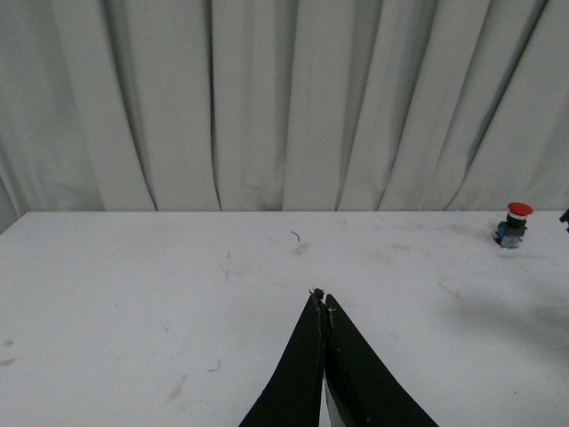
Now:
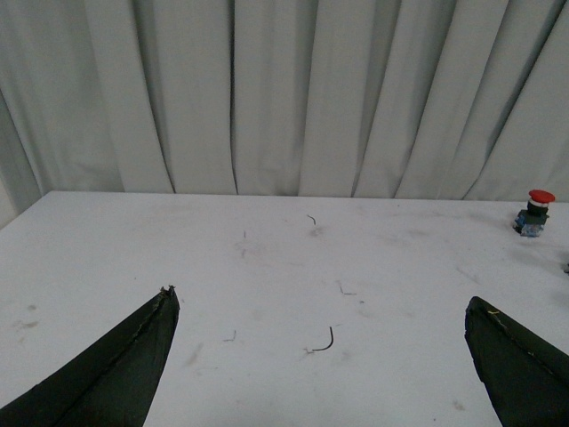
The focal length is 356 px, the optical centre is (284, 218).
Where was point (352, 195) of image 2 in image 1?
[336, 208]
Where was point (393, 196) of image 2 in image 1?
[376, 208]
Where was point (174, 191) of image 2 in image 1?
[156, 209]
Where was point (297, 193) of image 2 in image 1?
[281, 208]
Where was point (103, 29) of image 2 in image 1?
[76, 49]
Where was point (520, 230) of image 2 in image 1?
[500, 242]
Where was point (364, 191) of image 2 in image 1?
[348, 204]
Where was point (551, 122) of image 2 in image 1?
[528, 135]
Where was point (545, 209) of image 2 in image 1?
[523, 221]
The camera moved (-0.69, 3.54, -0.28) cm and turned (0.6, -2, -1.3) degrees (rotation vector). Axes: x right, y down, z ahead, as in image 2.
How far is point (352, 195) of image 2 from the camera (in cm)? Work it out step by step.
Same point in image 1: (336, 208)
Lens distortion: small
With the camera's turn undone = (336, 208) rotated by (-0.6, 2, 1.3) degrees = (349, 213)
Parallax in y = 213 - 195 = 18 px
Pixels from centre = 213 - 218 = -5 px
Depth = (focal length * move down - pixels from centre * move ahead) / parallax = (356 * 3.54 - (-5) * (-0.28)) / 18 = (1260.24 - 1.4) / 18 = 1258.84 / 18 = 69.9 cm
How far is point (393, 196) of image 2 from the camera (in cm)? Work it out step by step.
Same point in image 1: (376, 208)
Lens distortion: small
With the camera's turn undone = (376, 208) rotated by (-0.6, 2, 1.3) degrees = (390, 214)
Parallax in y = 214 - 196 = 18 px
Pixels from centre = 214 - 218 = -4 px
Depth = (focal length * move down - pixels from centre * move ahead) / parallax = (356 * 3.54 - (-4) * (-0.28)) / 18 = (1260.24 - 1.12) / 18 = 1259.12 / 18 = 70.0 cm
